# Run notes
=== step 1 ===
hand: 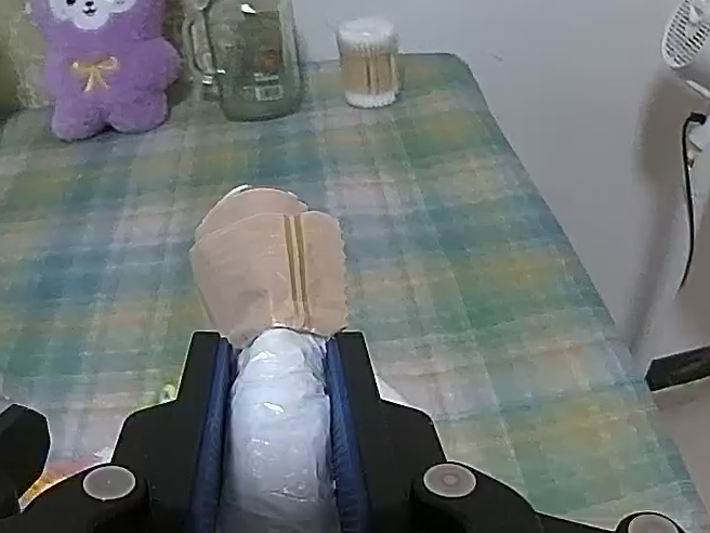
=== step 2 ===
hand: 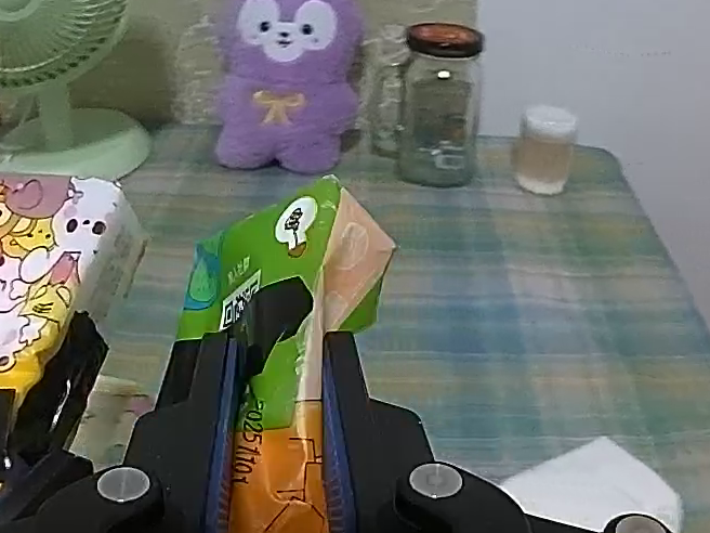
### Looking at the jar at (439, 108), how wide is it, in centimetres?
7.1 cm

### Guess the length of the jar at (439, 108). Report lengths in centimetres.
14.9 cm

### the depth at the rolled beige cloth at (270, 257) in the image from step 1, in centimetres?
12.3 cm

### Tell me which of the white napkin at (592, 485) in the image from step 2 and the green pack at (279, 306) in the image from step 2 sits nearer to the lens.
the green pack

